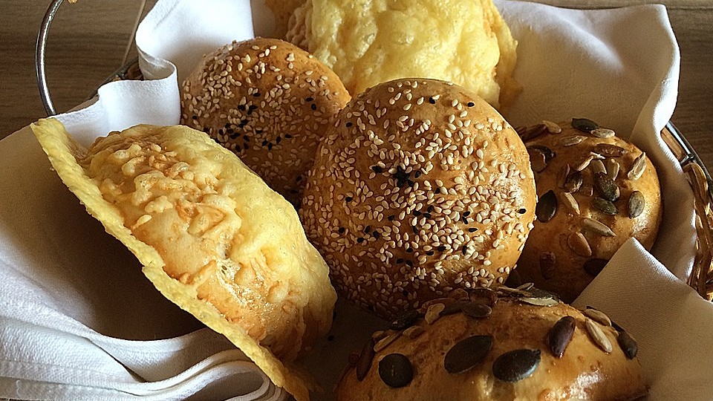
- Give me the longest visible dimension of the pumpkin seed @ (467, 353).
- 1.6 cm
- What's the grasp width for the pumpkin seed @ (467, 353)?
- 0.8 cm
